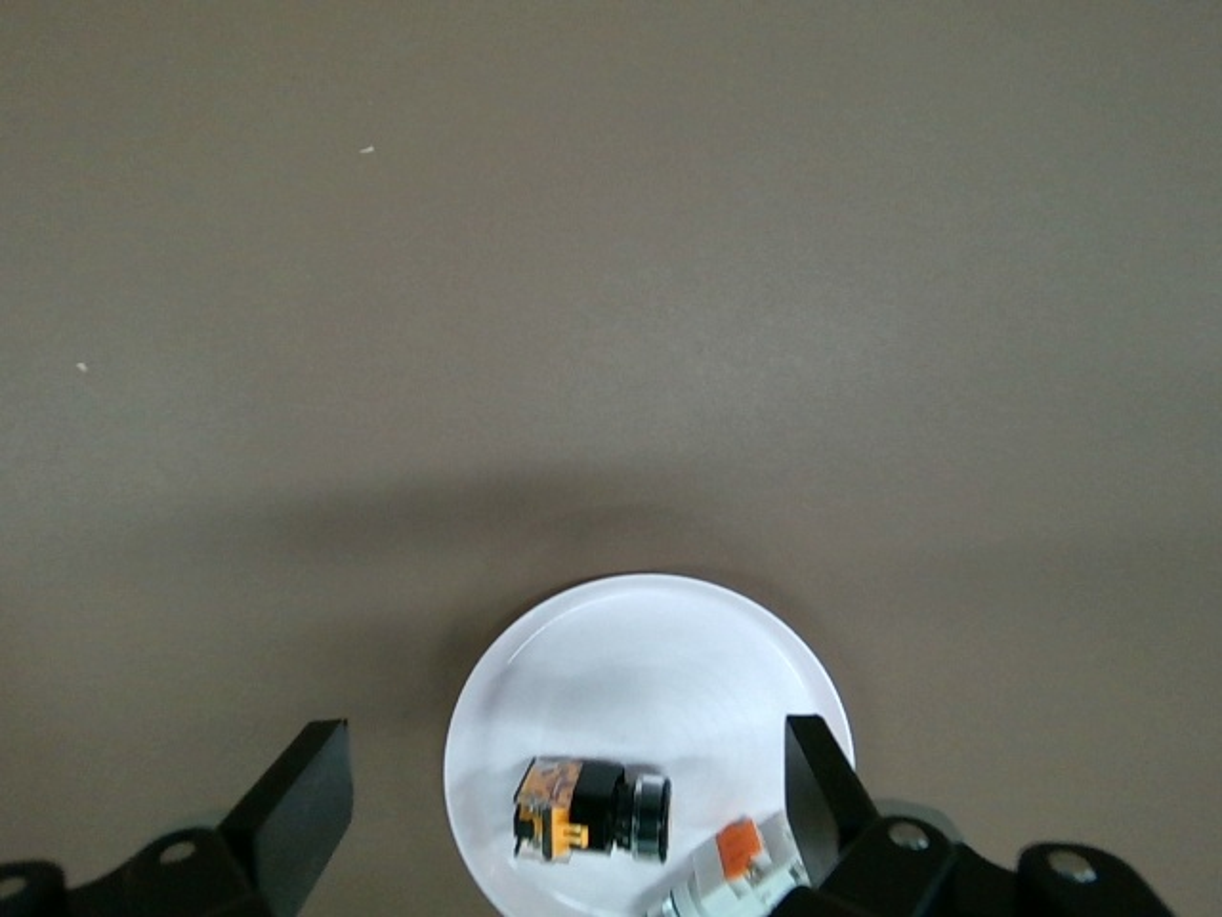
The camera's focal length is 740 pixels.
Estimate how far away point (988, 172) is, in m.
0.335
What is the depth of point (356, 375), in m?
0.342
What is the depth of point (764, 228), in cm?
33.7
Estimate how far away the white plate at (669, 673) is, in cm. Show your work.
True span ≈ 17.9 cm
Edges: (460, 853), (780, 621)
Apparent span = √((780 − 460)² + (853 − 621)²) = 395 px
Distance = focal length × true span ÷ apparent span = 740 × 17.9 ÷ 395 = 33.5 cm
